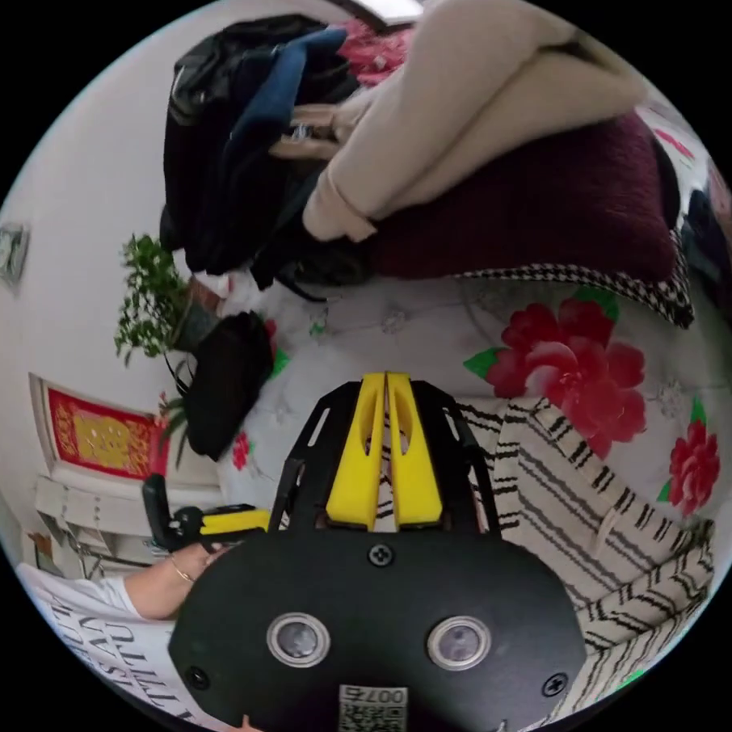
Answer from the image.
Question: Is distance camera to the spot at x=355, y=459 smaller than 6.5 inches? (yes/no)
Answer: Yes

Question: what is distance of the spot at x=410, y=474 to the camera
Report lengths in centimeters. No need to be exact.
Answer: 7 centimeters

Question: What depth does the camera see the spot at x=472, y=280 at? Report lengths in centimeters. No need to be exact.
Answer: 21 centimeters

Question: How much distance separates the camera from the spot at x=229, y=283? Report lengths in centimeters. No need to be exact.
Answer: 75 centimeters

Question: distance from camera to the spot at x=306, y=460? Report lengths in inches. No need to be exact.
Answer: 3 inches

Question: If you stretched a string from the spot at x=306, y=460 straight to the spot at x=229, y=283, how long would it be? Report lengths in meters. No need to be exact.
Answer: 0.91 meters

